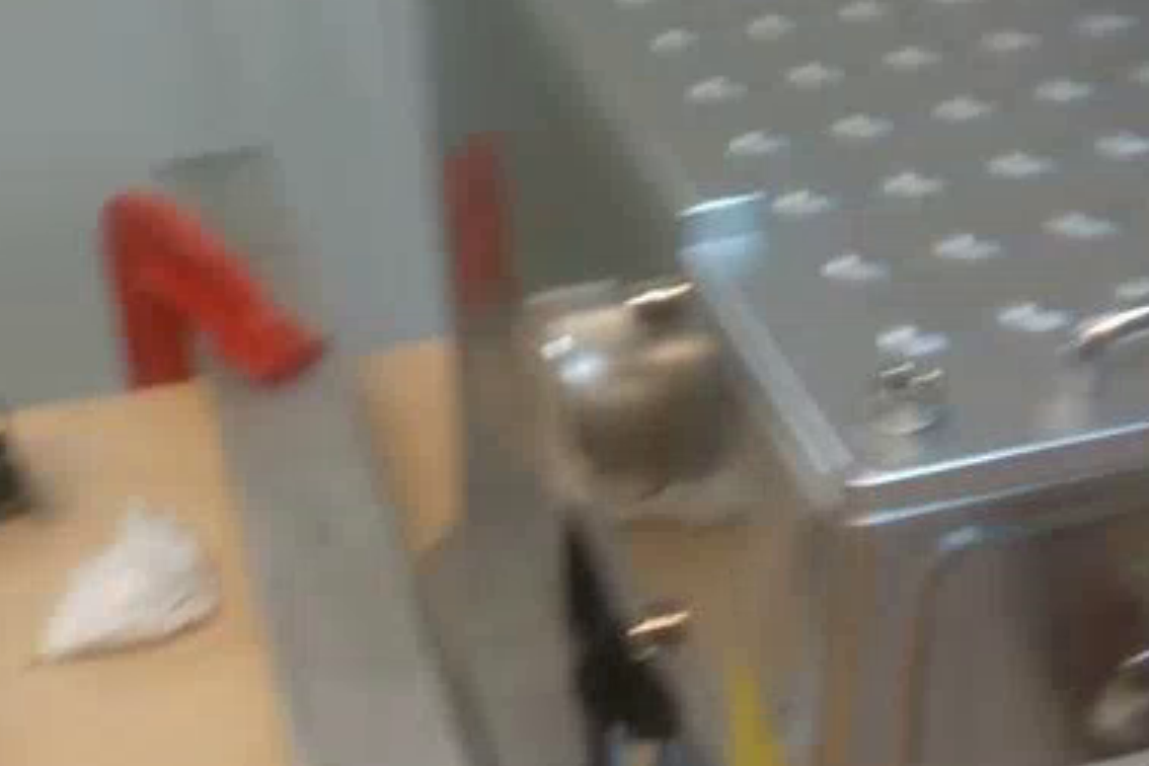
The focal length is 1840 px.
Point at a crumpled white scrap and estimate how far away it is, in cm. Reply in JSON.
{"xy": [138, 579], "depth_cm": 61.7}
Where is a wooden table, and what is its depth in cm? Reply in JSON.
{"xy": [123, 715], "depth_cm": 60.1}
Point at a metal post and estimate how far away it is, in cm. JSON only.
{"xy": [335, 624], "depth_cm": 56.7}
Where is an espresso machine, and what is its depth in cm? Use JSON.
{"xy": [974, 107], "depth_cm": 29.0}
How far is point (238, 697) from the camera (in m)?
0.605
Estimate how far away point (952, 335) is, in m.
0.243
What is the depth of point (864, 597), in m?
0.228
